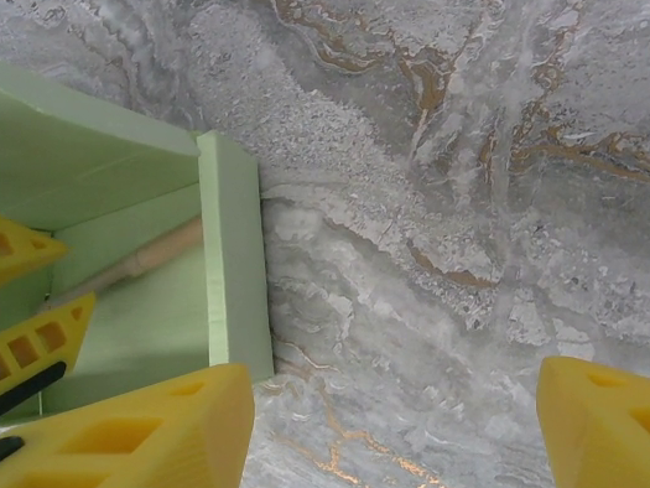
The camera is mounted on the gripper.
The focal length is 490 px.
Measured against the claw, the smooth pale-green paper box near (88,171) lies left.
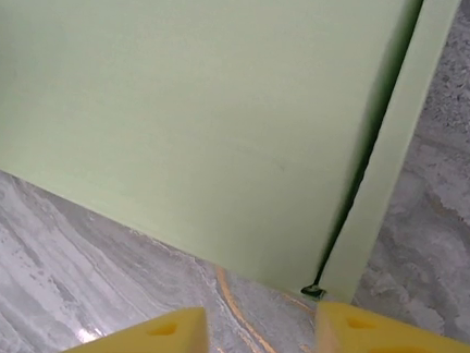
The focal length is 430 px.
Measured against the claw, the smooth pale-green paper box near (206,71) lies left.
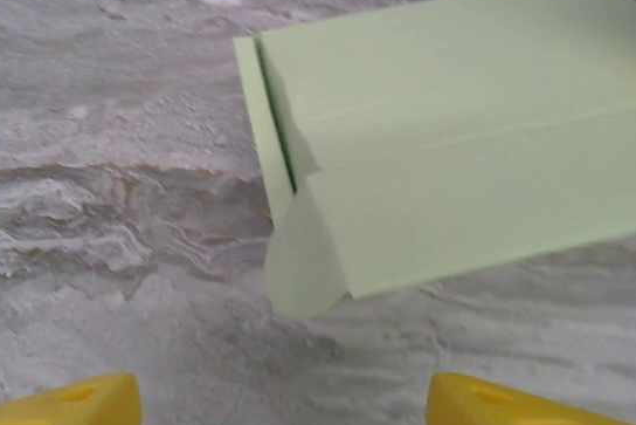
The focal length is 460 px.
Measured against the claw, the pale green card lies right.
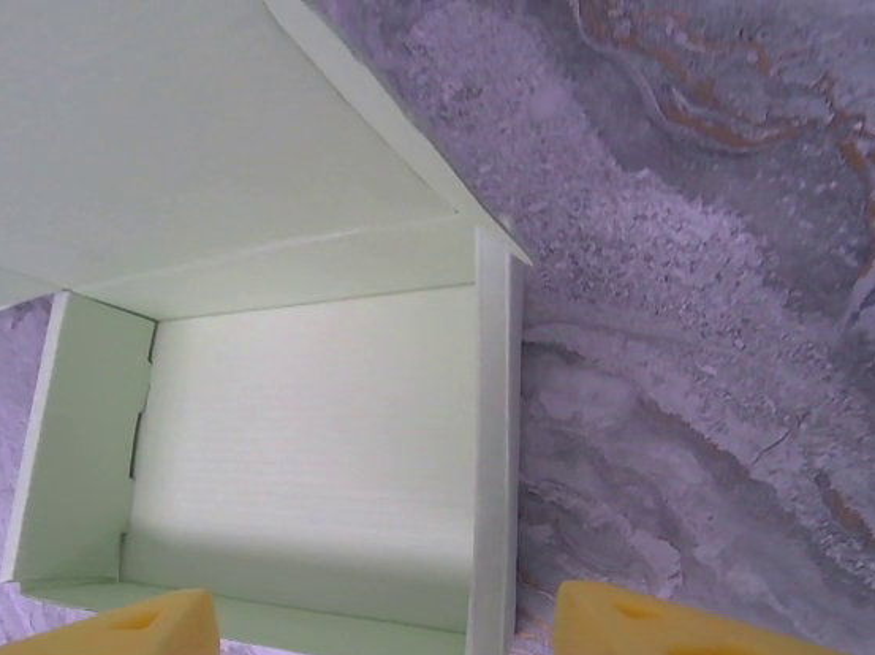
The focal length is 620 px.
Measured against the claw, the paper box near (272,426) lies left.
